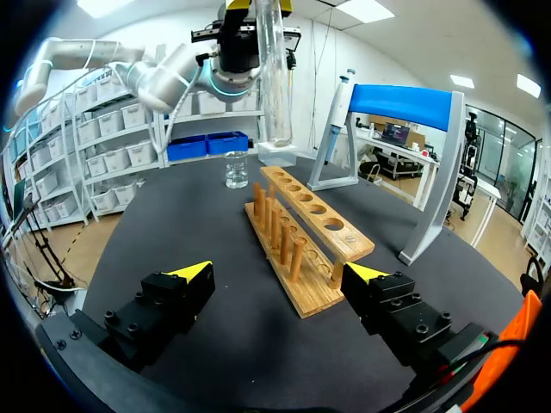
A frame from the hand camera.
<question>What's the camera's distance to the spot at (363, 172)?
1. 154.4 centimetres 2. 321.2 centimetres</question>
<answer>1.</answer>
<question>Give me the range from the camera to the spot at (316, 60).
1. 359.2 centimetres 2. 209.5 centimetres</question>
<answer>2.</answer>
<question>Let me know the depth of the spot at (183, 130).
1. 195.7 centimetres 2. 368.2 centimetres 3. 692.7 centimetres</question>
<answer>1.</answer>
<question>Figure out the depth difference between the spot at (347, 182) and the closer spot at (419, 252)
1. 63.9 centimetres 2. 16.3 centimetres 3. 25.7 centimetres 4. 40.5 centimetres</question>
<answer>3.</answer>
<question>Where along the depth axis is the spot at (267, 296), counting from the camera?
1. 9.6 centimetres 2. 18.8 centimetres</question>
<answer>2.</answer>
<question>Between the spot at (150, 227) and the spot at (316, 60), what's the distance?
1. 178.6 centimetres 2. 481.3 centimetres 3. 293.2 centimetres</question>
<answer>3.</answer>
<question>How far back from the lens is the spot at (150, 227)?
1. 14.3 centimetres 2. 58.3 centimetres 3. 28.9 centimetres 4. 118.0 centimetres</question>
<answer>3.</answer>
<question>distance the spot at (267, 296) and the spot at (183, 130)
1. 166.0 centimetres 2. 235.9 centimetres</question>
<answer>2.</answer>
